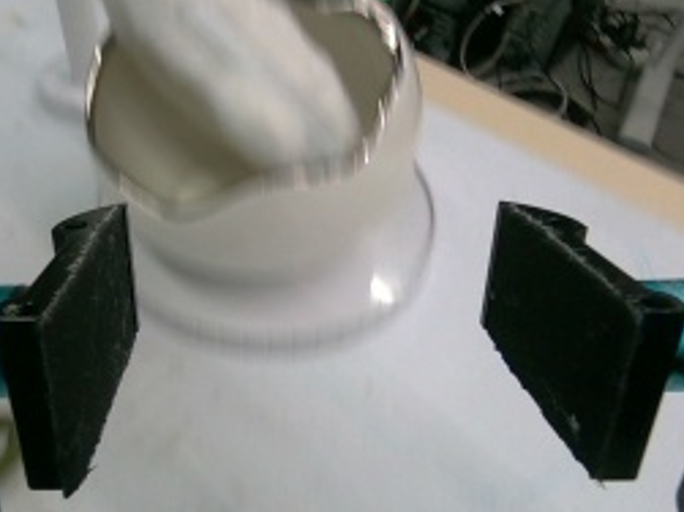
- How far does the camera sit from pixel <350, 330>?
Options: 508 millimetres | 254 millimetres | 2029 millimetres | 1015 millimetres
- 254 millimetres
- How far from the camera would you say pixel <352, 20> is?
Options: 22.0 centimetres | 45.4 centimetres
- 22.0 centimetres
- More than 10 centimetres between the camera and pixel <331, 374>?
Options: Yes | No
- Yes
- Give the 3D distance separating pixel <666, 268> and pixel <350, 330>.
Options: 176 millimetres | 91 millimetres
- 176 millimetres
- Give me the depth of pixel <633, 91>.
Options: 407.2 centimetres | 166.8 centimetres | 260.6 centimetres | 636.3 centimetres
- 166.8 centimetres
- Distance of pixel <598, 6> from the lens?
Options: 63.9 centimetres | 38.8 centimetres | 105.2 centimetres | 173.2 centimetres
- 173.2 centimetres
